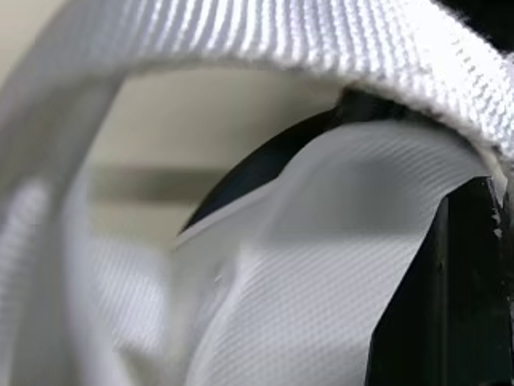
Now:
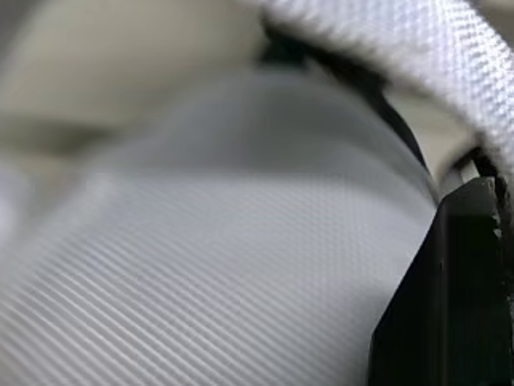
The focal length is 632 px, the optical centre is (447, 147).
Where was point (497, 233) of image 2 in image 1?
on the gripper
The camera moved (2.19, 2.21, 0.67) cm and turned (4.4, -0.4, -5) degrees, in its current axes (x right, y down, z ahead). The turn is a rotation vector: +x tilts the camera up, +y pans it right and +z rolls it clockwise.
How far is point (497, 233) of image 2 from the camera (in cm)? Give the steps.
Same point in image 1: it moves with the camera, so can't triangulate
Estimated depth ≈ 7.1 cm
